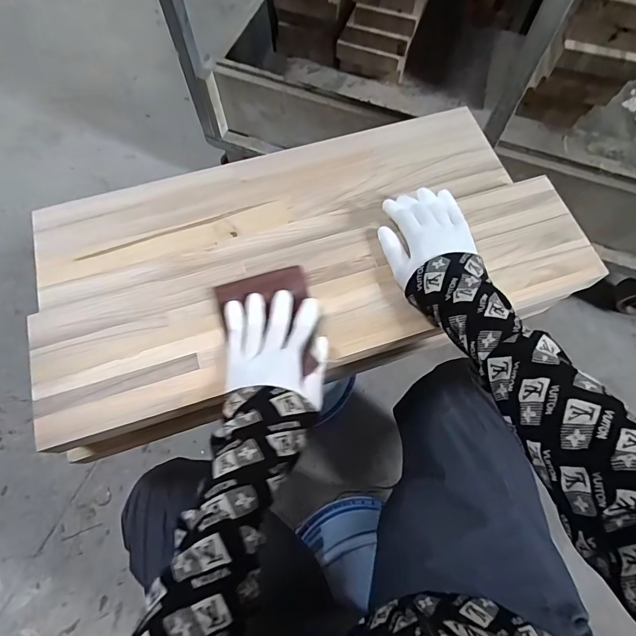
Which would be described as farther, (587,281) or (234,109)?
(234,109)

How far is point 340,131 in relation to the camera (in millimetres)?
810

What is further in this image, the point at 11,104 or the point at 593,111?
the point at 11,104

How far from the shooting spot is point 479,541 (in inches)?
16.36

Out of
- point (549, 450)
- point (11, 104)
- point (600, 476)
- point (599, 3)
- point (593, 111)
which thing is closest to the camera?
point (600, 476)

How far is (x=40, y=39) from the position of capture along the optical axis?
55.99 inches

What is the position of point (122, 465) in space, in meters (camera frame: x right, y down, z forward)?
(-0.417, 0.314, 0.861)

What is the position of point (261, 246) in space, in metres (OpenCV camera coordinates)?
(-0.072, -0.090, 0.509)

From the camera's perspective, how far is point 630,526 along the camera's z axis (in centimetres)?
26.4

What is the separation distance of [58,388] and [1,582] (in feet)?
2.228

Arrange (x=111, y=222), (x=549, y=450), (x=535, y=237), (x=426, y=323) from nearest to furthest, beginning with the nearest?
1. (x=549, y=450)
2. (x=426, y=323)
3. (x=535, y=237)
4. (x=111, y=222)

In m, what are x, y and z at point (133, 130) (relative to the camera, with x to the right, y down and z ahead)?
(-0.550, -0.559, 1.204)

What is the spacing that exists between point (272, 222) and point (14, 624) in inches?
35.18

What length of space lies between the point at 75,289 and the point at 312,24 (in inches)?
31.73

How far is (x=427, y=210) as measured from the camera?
46.9 cm

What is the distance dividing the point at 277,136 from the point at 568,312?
0.795 metres

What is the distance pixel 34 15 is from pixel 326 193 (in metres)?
1.655

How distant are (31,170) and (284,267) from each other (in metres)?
1.102

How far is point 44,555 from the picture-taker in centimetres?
80.0

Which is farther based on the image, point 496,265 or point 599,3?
point 599,3

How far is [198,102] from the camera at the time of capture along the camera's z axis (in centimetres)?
85.2

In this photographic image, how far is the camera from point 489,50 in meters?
1.009

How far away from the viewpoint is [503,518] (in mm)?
421
